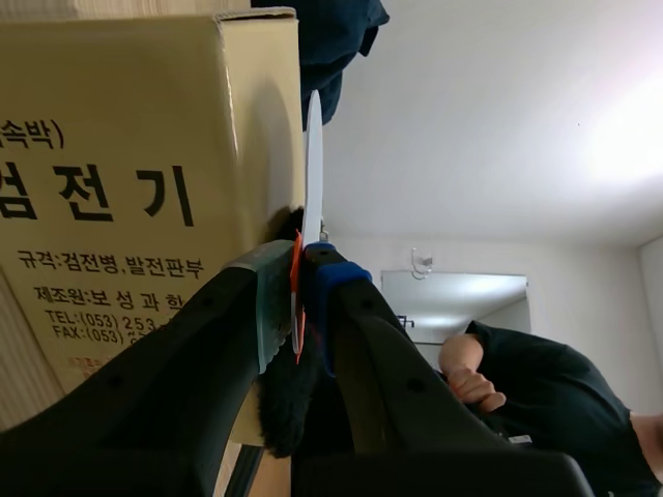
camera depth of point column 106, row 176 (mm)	126
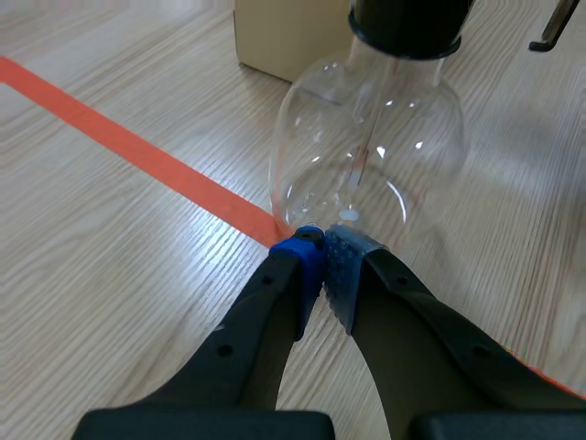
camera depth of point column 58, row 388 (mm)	164
